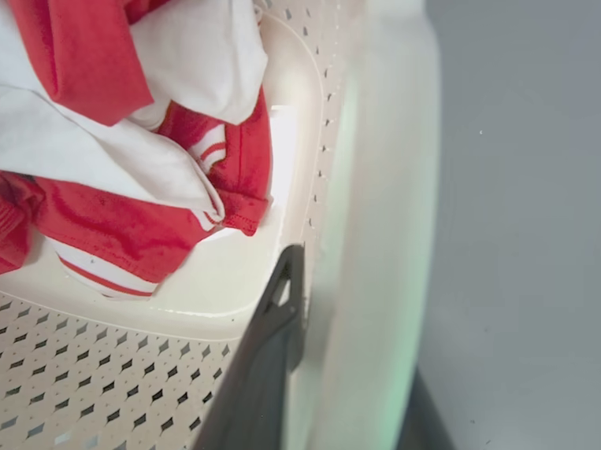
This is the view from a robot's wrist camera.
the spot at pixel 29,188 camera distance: 198 millimeters.
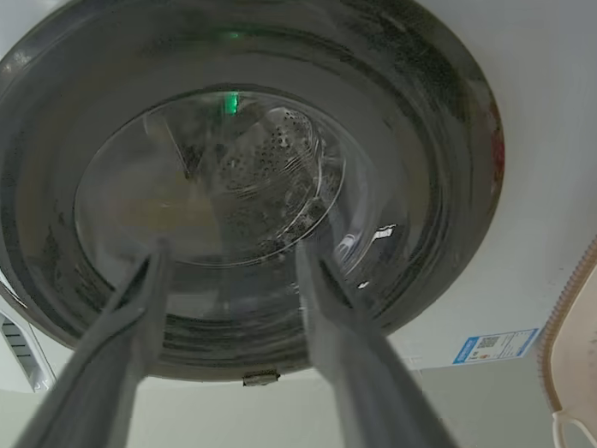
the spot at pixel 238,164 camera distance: 438 millimeters.
